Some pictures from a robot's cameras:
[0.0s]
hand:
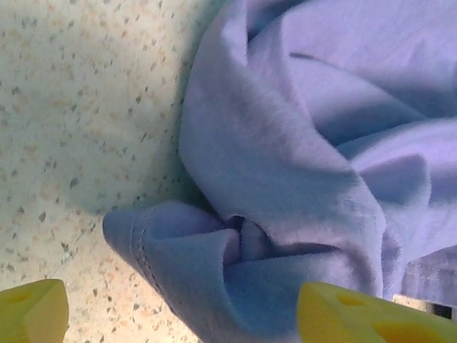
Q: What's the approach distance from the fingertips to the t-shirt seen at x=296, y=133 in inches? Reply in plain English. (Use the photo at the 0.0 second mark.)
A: 2.5 in more.
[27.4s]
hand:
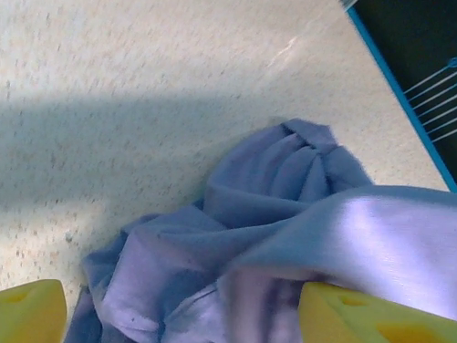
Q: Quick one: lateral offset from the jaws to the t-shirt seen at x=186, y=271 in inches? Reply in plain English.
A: 0.1 in right, more or less.
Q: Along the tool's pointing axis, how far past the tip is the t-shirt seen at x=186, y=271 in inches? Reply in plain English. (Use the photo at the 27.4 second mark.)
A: Around 4.3 in to go.
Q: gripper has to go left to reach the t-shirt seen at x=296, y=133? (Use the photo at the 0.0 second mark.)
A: no
